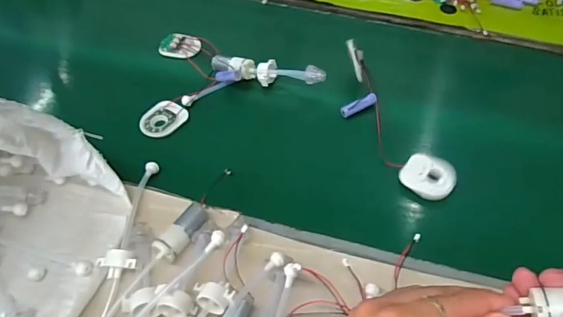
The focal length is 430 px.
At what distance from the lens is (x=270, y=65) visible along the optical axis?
0.601 m

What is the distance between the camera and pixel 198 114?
59.1 centimetres

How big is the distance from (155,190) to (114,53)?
0.567m

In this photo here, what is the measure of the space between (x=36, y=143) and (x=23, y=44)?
73.6 cm

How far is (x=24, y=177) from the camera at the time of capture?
19.85 inches

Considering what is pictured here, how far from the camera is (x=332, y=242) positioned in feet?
1.475

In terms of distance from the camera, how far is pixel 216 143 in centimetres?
60.3

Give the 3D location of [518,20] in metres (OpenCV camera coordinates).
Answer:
(0.395, -0.230, 0.680)

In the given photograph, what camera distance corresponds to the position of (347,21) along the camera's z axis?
70.6cm

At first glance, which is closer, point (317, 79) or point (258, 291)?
point (258, 291)

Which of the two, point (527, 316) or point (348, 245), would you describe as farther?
point (348, 245)

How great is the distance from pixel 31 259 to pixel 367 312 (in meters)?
0.360

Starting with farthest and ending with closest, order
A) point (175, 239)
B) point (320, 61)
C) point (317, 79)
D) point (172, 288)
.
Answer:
point (320, 61), point (317, 79), point (175, 239), point (172, 288)

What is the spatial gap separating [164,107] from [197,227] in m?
0.204

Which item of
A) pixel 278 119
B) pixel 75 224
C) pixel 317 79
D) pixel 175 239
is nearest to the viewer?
pixel 175 239

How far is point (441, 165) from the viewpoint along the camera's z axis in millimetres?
488

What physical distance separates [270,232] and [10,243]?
0.272m

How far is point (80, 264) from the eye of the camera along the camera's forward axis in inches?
16.71

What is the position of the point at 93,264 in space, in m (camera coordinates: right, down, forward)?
(-0.176, 0.100, 0.430)

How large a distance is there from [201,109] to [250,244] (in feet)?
0.742

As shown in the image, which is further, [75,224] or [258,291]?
[75,224]

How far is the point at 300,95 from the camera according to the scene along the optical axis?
2.048 ft

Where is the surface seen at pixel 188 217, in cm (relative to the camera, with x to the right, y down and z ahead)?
(-9.3, 5.9, 44.9)
